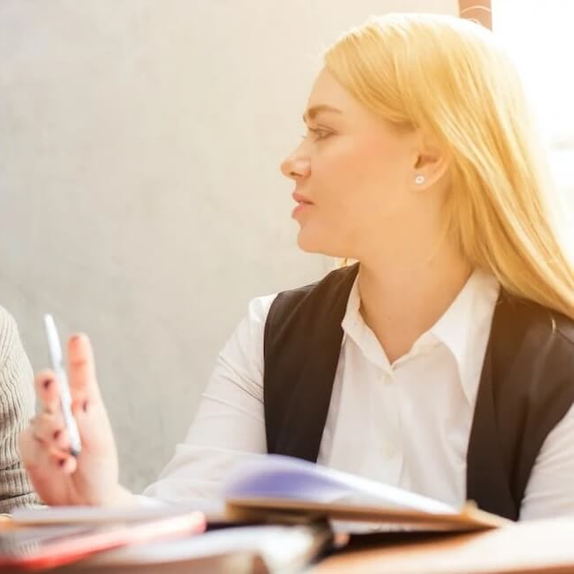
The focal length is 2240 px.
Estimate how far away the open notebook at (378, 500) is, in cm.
156.3
